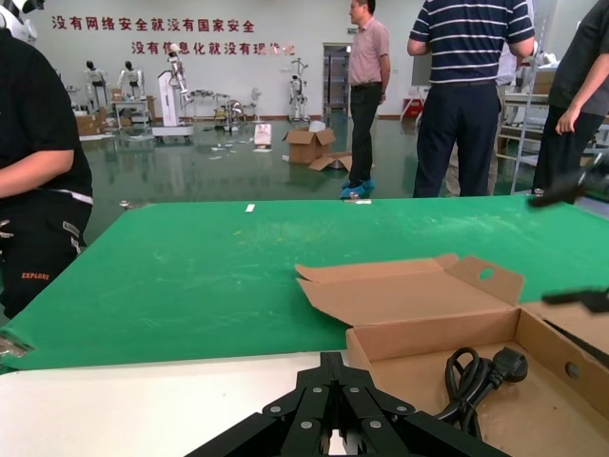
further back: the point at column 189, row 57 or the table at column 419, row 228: the point at column 189, row 57
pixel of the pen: no pen visible
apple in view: no
